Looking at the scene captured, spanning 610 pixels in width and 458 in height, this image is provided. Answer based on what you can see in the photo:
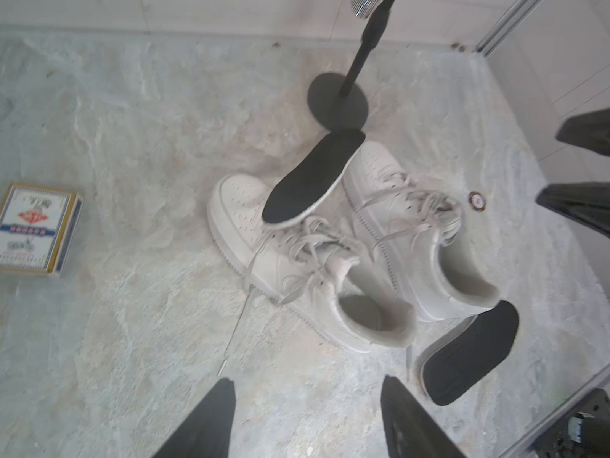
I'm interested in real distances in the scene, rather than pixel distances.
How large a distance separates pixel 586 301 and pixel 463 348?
0.356 meters

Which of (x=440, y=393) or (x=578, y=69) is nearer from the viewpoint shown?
(x=440, y=393)

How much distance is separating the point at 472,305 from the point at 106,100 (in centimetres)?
52.3

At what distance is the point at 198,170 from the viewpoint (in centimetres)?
35.6

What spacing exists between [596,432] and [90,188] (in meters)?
0.788

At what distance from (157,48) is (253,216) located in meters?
0.296

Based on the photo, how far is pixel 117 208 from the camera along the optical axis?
0.313 metres

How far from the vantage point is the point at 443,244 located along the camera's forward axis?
316 mm

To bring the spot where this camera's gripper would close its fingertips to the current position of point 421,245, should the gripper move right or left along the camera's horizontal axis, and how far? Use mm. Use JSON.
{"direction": "right", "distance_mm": 142}

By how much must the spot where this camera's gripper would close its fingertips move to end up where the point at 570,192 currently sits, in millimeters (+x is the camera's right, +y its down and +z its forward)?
(147, -73, 49)

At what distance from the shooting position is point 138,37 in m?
0.393

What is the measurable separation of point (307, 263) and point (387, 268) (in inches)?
7.18

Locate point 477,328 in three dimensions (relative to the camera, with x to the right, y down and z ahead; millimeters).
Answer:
(278, 151, 400)

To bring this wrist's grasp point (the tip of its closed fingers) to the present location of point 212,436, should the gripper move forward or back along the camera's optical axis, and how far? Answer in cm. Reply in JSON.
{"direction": "back", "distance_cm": 2.5}

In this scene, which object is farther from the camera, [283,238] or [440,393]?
[440,393]

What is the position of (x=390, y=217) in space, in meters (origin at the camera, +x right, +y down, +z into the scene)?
(0.118, -0.013, 0.353)

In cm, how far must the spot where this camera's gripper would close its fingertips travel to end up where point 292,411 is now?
25.1

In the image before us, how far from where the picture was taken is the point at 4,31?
1.119 feet

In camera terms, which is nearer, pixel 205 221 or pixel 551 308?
pixel 205 221

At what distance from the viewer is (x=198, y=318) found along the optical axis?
0.300 metres

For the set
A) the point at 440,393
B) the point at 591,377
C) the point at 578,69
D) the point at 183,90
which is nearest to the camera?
the point at 440,393

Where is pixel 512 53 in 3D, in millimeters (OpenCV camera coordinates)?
(517, -407, 647)

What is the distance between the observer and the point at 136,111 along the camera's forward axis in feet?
1.170

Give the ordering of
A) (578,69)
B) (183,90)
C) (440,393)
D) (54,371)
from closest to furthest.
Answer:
(54,371), (440,393), (183,90), (578,69)

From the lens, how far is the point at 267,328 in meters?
0.317

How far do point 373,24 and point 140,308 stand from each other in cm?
43.0

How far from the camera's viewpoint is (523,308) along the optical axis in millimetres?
448
